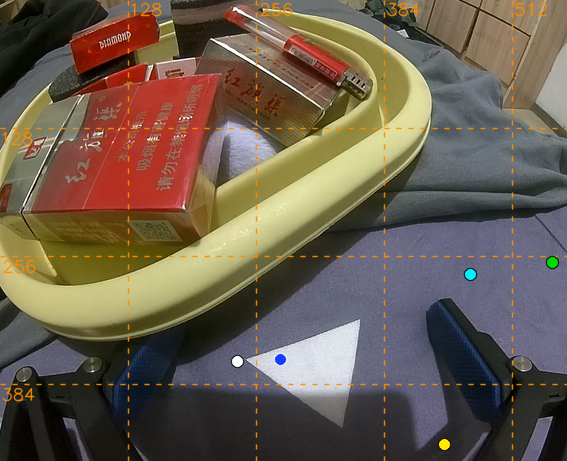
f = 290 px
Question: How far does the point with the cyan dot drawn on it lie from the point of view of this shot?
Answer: 13.8 cm

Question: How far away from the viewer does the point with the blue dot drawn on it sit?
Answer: 11.7 cm

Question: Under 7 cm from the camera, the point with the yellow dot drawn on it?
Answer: No

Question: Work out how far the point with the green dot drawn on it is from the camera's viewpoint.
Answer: 13.3 cm

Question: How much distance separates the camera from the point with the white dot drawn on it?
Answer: 11.5 cm

